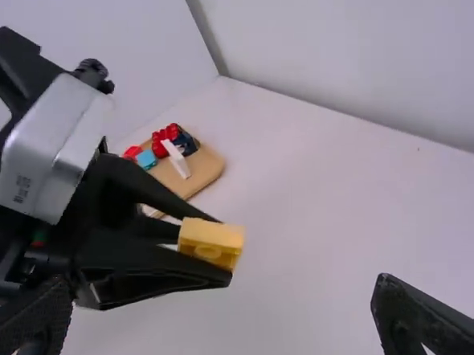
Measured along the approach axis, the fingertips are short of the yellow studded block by six centimetres.
